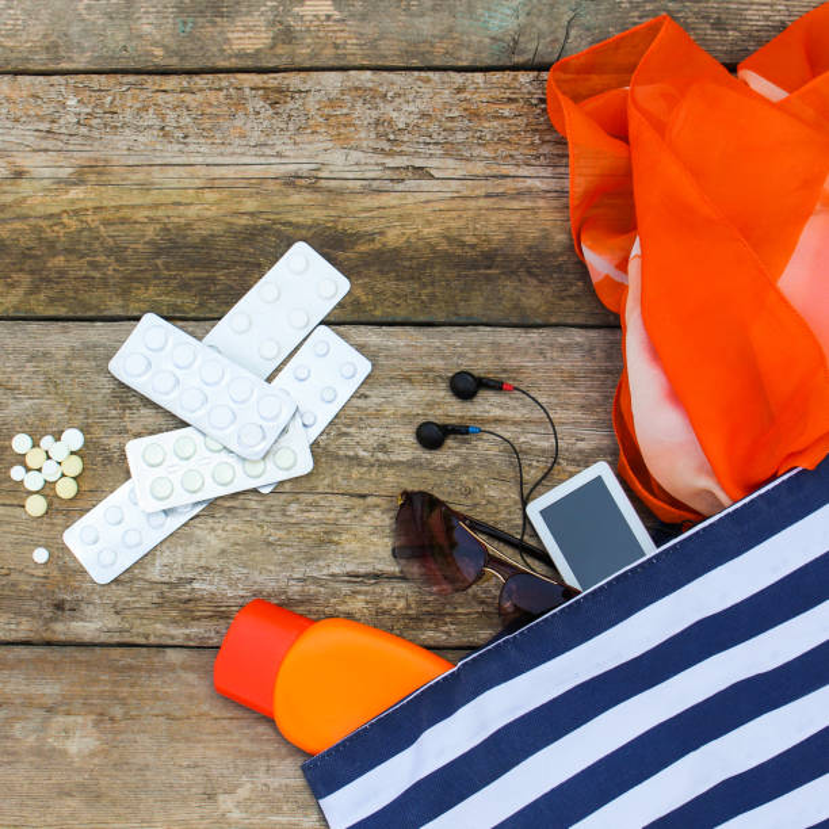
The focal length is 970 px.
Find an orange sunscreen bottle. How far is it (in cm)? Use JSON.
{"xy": [316, 672], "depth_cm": 54.4}
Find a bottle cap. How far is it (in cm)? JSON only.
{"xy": [256, 653], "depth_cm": 55.0}
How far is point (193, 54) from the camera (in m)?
0.605
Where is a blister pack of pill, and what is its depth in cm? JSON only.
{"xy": [209, 466], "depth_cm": 57.5}
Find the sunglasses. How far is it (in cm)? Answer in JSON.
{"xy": [469, 557], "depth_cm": 56.5}
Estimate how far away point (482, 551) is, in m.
0.562
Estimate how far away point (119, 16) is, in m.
0.605
